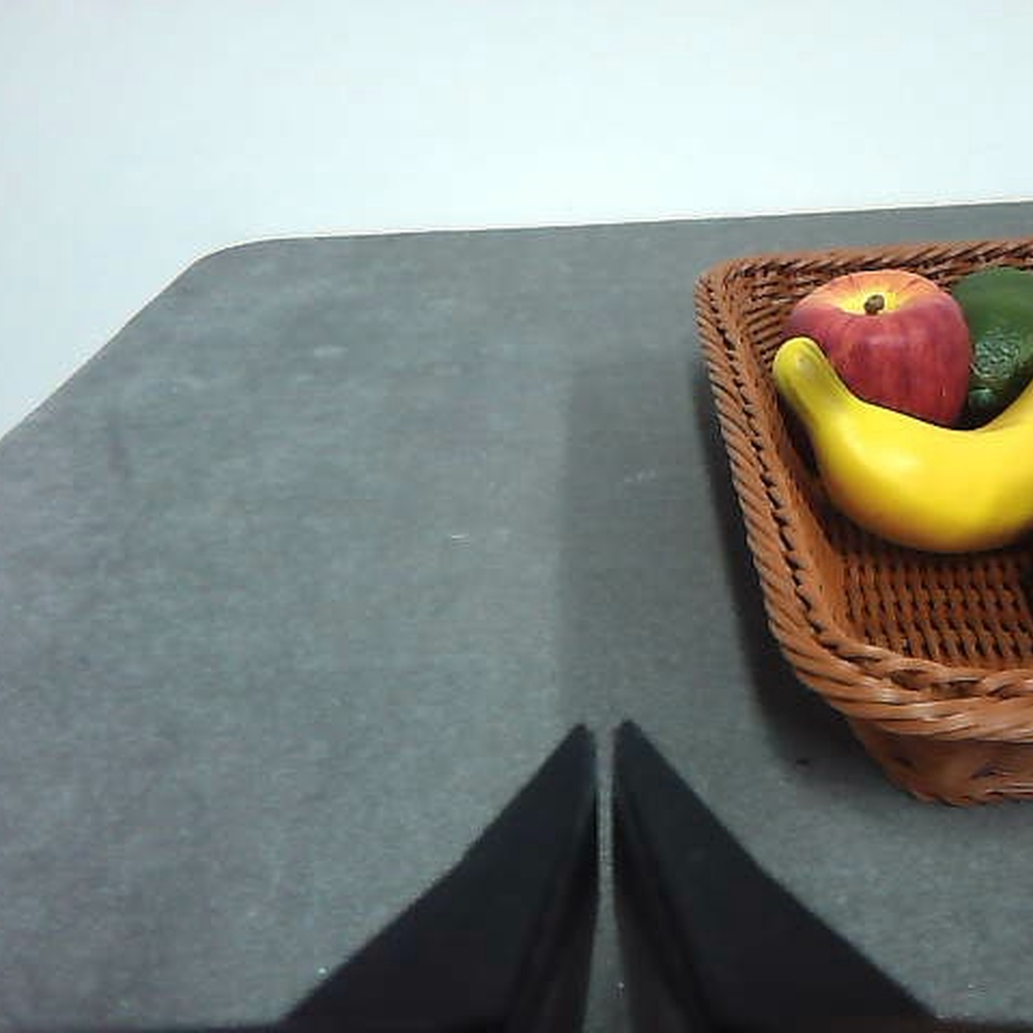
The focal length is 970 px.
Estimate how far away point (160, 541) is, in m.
0.376
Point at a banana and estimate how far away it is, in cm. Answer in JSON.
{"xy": [937, 489], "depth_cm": 29.8}
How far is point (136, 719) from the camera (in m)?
0.295
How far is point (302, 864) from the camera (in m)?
0.250
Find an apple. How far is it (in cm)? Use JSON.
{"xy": [894, 334], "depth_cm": 33.5}
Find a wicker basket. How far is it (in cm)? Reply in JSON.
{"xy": [960, 689], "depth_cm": 20.6}
